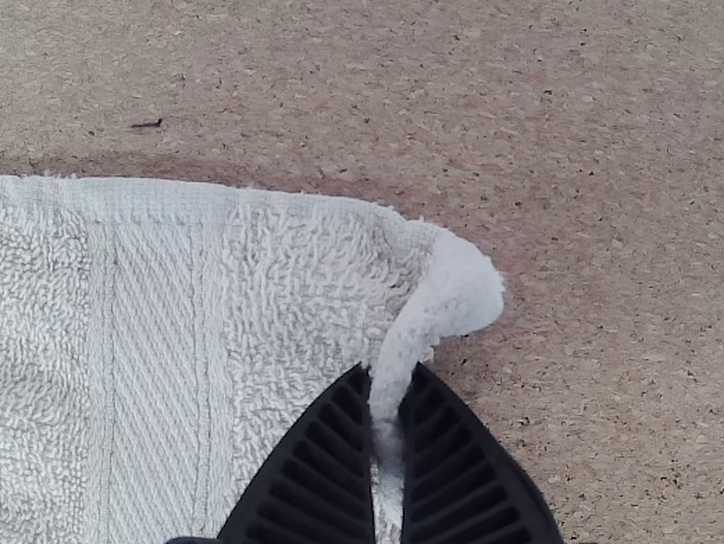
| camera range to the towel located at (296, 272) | 0.123 m. |
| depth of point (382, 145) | 0.126 m. |
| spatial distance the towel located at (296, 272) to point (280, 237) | 0.006 m. |
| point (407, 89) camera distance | 0.126 m. |
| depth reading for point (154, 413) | 0.126 m. |
